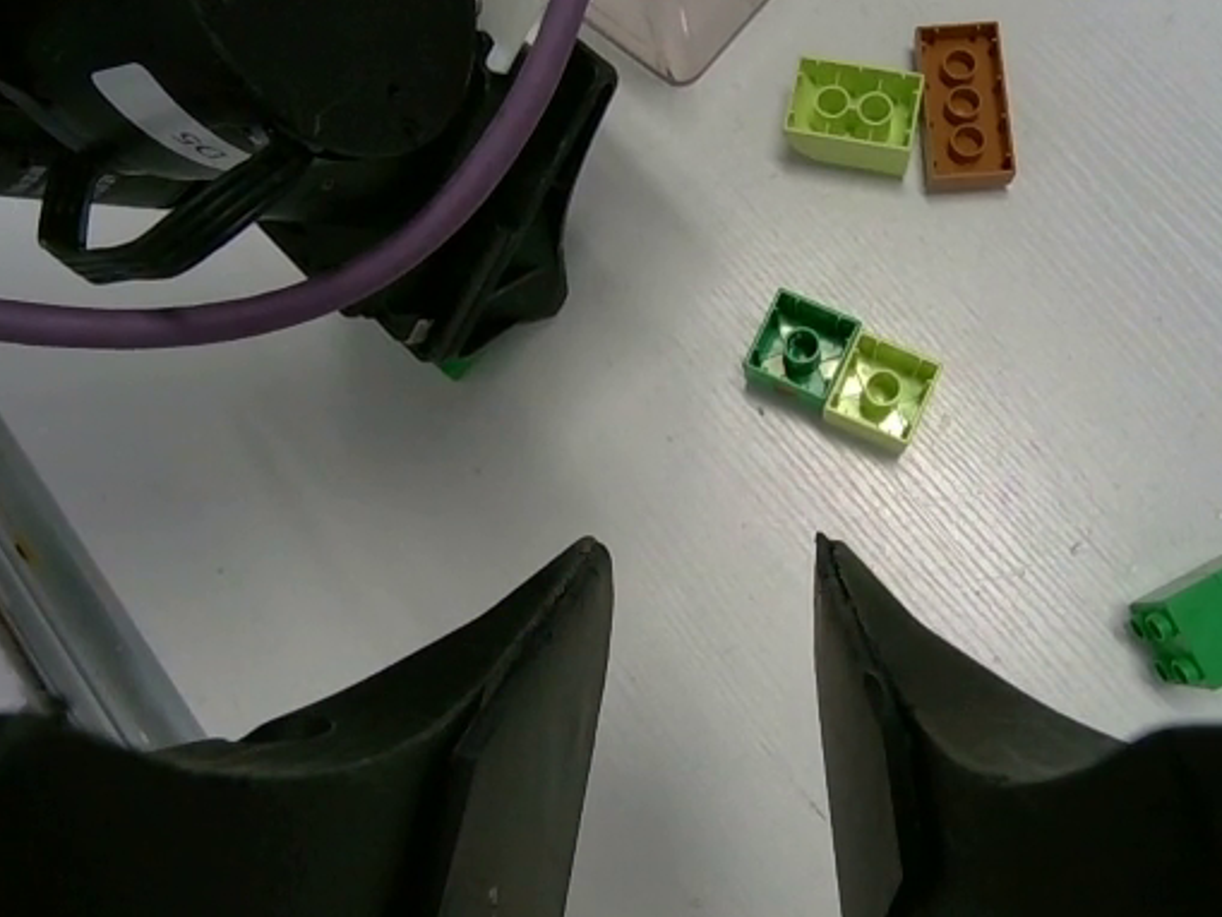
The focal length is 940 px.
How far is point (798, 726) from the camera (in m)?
0.33
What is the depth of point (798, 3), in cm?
37.8
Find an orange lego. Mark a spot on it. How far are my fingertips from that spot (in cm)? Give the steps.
Where the fingertips would meet: at (709, 562), depth ≈ 14.9 cm
Orange lego: at (971, 150), depth ≈ 35.6 cm
Forward = object depth − fingertip depth = 35.6 − 14.9 = 20.7 cm
Right of the fingertips ≈ 9.0 cm
Down from the fingertips ≈ -13.4 cm
Distance = √(forward² + right² + down²) = √(20.7² + 9.0² + (-13.4)²) = 26.2 cm
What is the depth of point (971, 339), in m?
0.35
